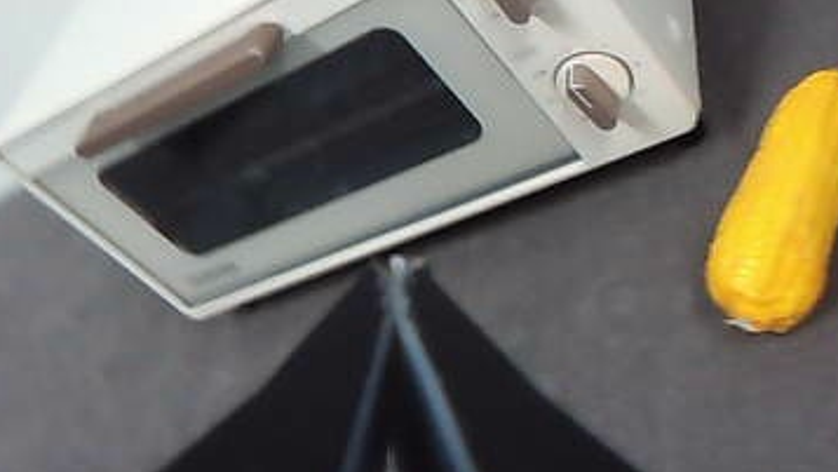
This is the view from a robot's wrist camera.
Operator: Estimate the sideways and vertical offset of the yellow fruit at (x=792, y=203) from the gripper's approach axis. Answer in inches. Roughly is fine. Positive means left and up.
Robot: -6, -5
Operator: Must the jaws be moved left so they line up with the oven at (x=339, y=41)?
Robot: Yep.
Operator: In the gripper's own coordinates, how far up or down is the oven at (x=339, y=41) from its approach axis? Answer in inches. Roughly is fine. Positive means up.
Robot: -4
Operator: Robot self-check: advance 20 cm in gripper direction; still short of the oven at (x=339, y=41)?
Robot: Yep.
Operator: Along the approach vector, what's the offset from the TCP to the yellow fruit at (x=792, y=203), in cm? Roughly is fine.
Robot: 28
